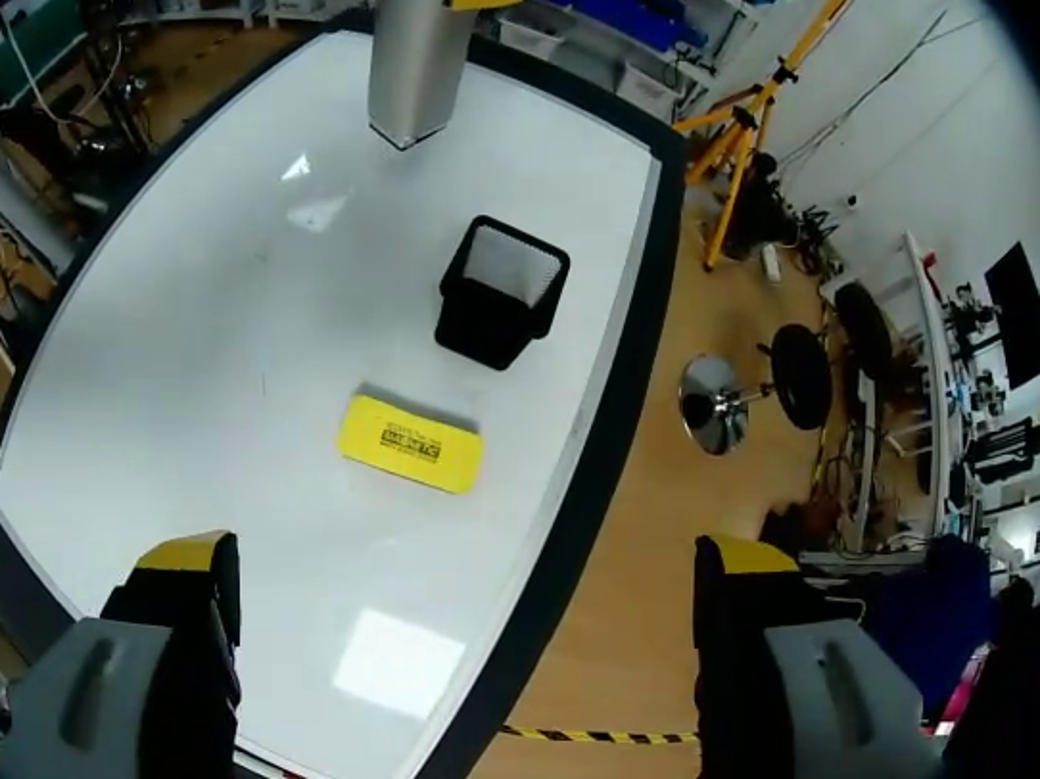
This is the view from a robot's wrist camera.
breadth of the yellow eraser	4.6 cm
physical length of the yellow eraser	10.9 cm
